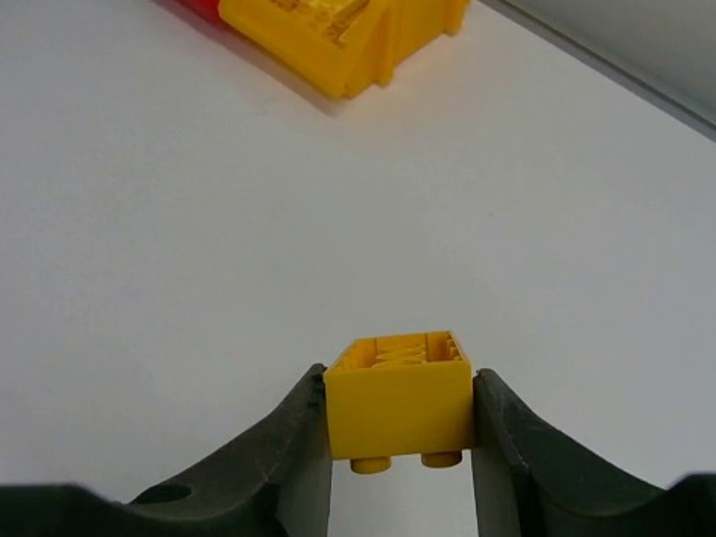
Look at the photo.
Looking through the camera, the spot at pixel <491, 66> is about 0.473m away.
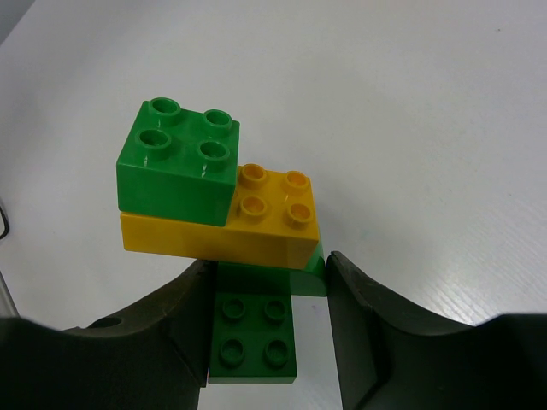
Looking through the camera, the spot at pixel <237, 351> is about 0.123m away.
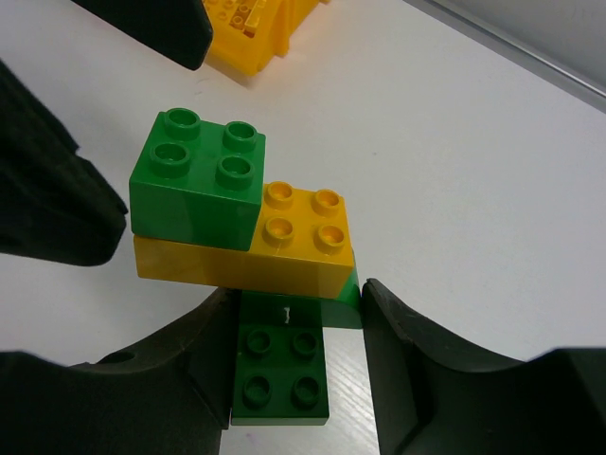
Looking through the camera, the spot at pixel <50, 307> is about 0.284m away.
